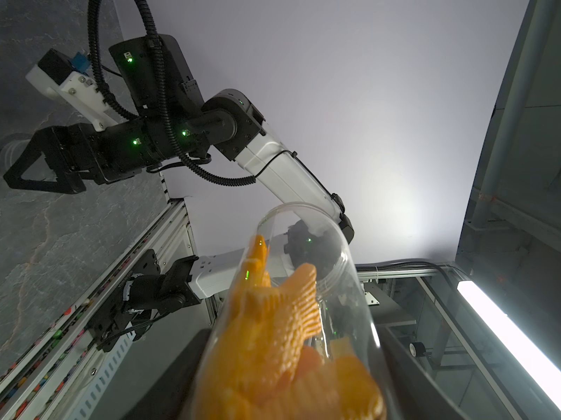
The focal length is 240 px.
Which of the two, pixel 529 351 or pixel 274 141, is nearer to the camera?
pixel 274 141

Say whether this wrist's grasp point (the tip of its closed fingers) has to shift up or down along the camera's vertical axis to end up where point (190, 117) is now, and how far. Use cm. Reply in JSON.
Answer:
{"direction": "up", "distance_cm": 14.4}

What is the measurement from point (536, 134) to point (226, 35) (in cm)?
266.6

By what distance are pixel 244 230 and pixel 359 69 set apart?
0.539 m

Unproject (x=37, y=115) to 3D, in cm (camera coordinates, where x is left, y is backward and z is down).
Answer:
(31.6, -31.3, -11.6)

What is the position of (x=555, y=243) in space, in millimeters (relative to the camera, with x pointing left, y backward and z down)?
(-2057, -1710, 231)

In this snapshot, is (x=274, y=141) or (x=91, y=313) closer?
(x=274, y=141)

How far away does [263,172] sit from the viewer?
0.299m

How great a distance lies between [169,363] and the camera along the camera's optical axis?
0.612m

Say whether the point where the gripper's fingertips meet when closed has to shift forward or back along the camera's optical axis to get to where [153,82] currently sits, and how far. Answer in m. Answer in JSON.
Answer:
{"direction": "forward", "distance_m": 0.147}

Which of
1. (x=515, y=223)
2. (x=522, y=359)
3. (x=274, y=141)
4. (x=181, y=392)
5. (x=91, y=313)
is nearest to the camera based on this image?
(x=181, y=392)

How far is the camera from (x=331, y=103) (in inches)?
23.80

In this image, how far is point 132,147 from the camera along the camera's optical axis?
0.267 metres

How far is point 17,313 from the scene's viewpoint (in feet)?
0.926

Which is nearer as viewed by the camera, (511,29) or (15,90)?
(15,90)

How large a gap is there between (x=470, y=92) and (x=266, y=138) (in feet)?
2.103

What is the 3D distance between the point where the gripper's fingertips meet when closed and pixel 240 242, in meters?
0.721

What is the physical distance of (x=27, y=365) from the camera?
0.999 feet

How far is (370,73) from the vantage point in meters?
0.577

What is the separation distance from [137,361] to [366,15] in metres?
0.856

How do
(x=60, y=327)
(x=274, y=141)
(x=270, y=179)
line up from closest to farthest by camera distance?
1. (x=274, y=141)
2. (x=270, y=179)
3. (x=60, y=327)

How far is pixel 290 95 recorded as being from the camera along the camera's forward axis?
596mm

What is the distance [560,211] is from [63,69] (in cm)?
288.9

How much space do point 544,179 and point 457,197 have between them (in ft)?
7.332

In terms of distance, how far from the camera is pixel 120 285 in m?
0.443

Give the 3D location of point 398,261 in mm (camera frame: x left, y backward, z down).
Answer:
(-417, -825, 171)

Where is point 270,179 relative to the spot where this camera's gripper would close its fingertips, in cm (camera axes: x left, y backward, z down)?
(1.5, -20.9, -8.7)
